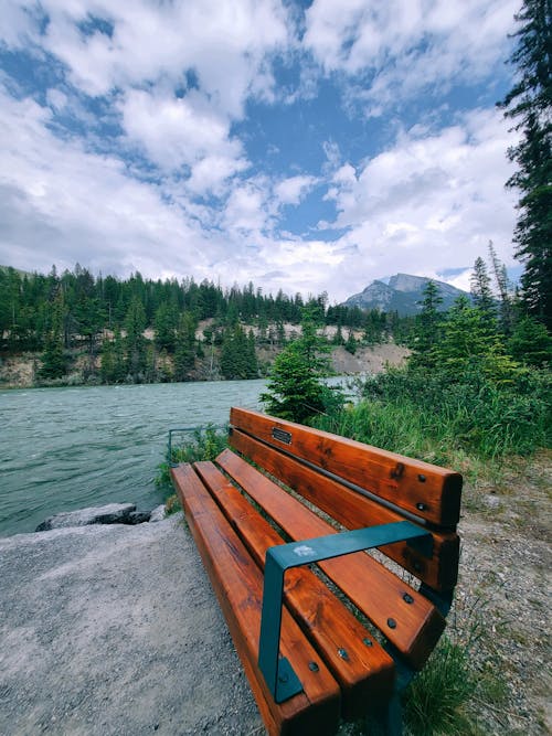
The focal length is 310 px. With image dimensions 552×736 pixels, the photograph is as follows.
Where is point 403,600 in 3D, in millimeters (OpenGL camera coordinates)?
(491, -897, -1185)

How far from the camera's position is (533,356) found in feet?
40.6

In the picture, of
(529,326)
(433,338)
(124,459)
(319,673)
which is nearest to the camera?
(319,673)

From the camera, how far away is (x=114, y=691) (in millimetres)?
1564

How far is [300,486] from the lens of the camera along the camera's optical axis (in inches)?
81.3

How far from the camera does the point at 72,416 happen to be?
679 inches

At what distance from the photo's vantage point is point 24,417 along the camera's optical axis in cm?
1705

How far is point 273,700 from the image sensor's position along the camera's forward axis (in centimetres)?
91

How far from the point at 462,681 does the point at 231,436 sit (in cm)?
292

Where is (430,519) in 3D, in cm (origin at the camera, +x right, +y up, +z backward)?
(58, -57, -116)

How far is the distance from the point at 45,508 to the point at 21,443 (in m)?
7.13

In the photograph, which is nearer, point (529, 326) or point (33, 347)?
point (529, 326)

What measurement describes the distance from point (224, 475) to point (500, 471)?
375cm

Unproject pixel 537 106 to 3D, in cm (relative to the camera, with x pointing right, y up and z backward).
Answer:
(1157, 1159, -1362)

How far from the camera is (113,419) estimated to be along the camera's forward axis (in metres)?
15.8

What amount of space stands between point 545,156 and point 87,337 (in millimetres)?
76280

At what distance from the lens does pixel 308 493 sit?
6.46ft

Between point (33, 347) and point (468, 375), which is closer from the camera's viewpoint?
point (468, 375)

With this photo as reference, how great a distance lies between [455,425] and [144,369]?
5780 centimetres

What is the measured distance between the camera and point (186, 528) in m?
3.30

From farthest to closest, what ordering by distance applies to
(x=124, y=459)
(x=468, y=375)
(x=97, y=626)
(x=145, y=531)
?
(x=124, y=459)
(x=468, y=375)
(x=145, y=531)
(x=97, y=626)

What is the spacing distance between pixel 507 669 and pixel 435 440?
150 inches

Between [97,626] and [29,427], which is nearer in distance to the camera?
[97,626]
